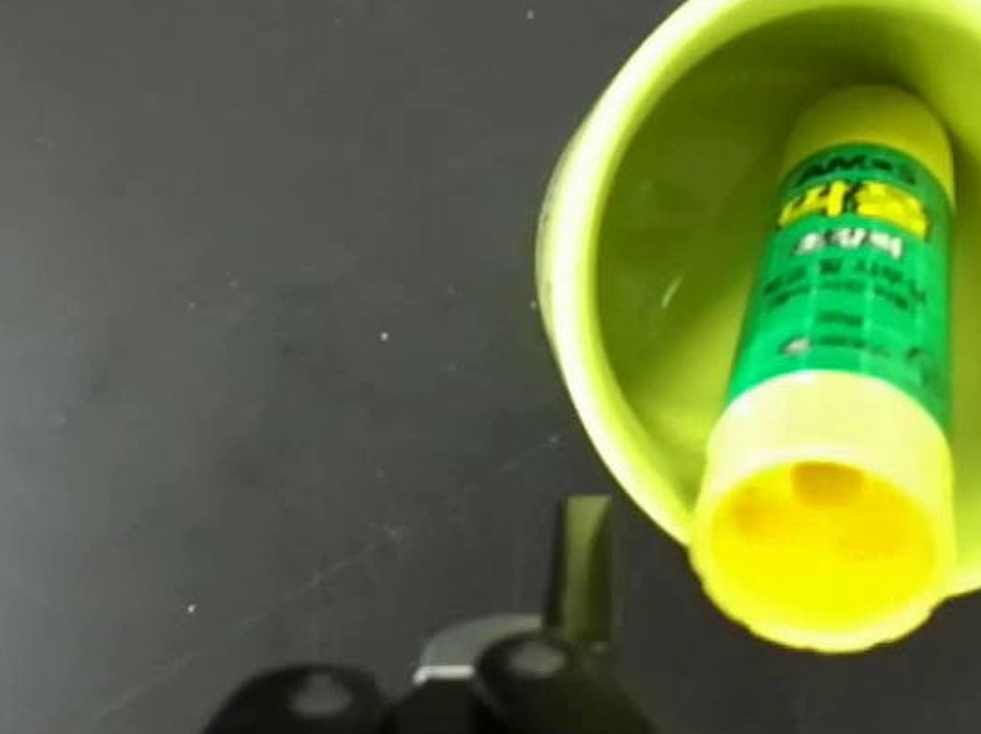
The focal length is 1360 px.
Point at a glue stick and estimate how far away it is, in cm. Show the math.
Location: (822, 536)
Edges: (733, 368), (950, 368)
Span in the image = 950 - 733 = 217 px
Real span ≈ 2.8 cm
Distance from the camera = focal length × real span / span in the image = 1360 × 2.8 / 217 = 17.5 cm
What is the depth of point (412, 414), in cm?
26.4
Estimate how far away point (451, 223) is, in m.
0.260
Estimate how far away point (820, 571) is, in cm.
16.2
